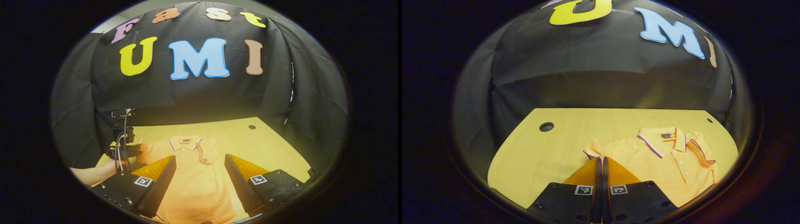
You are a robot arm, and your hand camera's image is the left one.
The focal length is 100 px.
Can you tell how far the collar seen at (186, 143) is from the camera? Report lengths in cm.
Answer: 50.3 cm.
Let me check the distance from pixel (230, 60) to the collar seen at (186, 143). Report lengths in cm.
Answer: 60.1 cm.
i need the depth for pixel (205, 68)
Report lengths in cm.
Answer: 52.5 cm.
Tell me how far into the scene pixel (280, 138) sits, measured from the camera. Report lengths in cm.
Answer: 44.8 cm.
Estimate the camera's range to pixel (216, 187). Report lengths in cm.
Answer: 25.2 cm.
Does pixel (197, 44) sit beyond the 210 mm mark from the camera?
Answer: Yes.
